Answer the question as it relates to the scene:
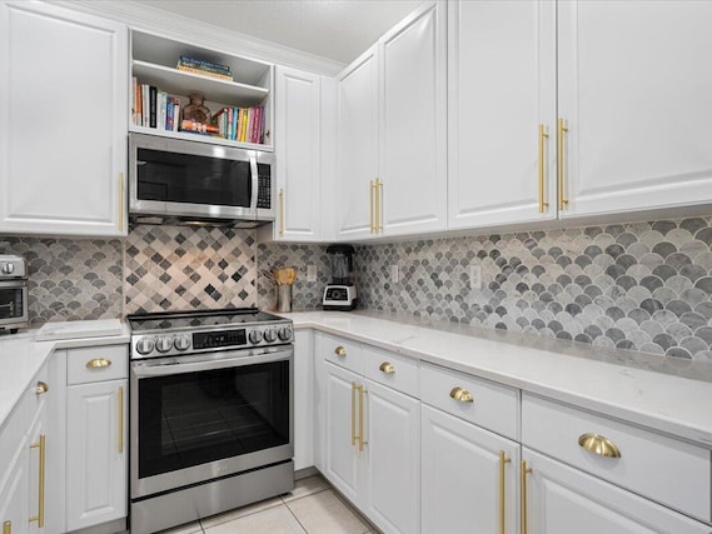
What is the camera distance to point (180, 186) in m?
2.21

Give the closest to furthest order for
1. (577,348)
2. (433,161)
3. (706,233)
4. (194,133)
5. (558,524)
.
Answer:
1. (558,524)
2. (706,233)
3. (577,348)
4. (433,161)
5. (194,133)

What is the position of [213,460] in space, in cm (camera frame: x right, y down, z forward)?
(-70, 95, 204)

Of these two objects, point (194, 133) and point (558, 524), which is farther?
point (194, 133)

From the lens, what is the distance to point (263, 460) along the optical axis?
216 cm

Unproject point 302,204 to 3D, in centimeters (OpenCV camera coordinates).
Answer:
(-34, -40, 263)

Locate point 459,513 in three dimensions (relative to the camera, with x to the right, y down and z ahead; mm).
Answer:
(340, 810, 1378)

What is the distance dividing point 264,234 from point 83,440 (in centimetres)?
144

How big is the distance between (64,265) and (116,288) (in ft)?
0.93

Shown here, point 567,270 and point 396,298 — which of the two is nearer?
point 567,270

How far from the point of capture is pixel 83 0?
223 centimetres

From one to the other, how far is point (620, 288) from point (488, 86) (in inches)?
35.3

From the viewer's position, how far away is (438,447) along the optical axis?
1469 millimetres

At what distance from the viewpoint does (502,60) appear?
61.7 inches

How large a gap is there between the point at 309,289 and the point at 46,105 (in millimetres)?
1800

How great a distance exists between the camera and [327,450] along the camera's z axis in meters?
2.21

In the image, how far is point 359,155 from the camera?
2479 millimetres

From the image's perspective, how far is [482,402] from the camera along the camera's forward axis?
130 centimetres

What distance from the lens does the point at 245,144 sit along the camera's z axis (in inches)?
96.0

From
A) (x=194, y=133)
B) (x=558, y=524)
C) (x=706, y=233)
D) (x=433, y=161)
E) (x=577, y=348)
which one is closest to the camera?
(x=558, y=524)

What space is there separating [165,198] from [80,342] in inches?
31.9

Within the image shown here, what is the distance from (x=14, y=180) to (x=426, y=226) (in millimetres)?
1918

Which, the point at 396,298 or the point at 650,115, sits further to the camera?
the point at 396,298
